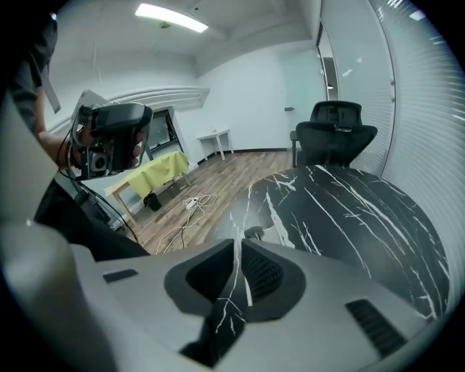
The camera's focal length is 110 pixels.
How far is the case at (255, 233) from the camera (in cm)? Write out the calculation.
Actual size ~ 4.9 cm
Endpoints: (244, 233), (264, 233)
Size in the image = 264 - 244 = 20 px
Depth = focal length * actual size / size in the image = 110 * 4.9 / 20 = 26.9 cm
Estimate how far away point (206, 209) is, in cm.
144.2
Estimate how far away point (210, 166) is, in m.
2.793
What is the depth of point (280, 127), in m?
2.283
